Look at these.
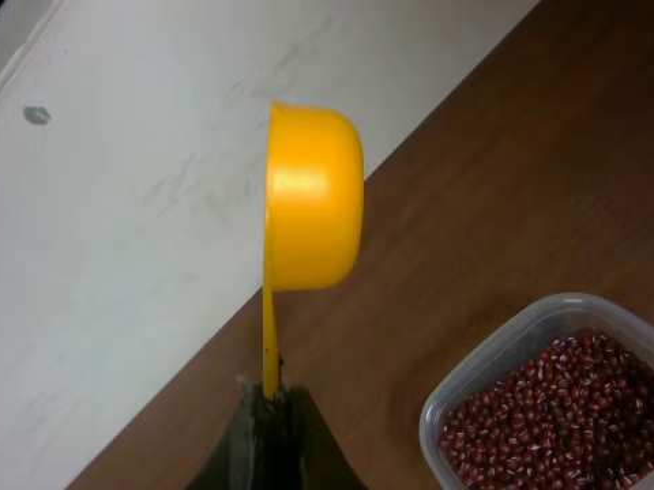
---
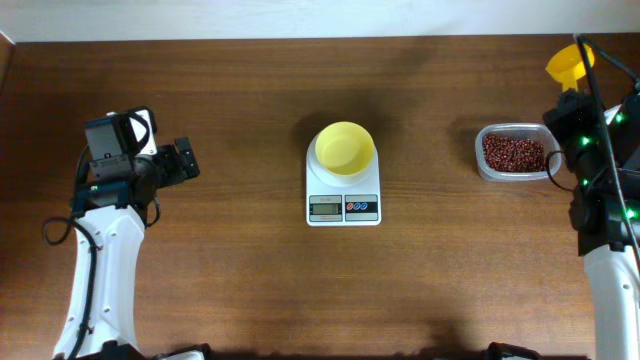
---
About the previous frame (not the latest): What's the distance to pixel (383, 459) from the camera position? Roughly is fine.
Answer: 404 millimeters
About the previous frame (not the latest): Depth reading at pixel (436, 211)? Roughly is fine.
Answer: 494 millimeters
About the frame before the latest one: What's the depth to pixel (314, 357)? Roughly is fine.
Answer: 498 millimeters
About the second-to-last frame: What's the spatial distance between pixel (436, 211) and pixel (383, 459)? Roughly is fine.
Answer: 256 millimeters
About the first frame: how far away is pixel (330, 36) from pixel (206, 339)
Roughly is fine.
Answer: 419 millimeters
